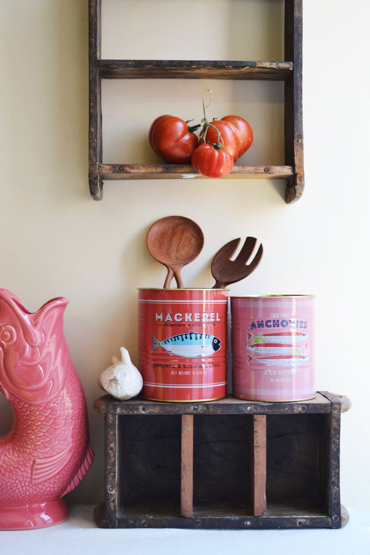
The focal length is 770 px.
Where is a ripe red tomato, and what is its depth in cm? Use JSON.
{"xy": [231, 134], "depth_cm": 104.0}
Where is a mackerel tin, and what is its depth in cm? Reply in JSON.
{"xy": [183, 344], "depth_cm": 98.4}
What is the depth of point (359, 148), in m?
1.11
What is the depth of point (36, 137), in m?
1.11
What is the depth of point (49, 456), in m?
0.98
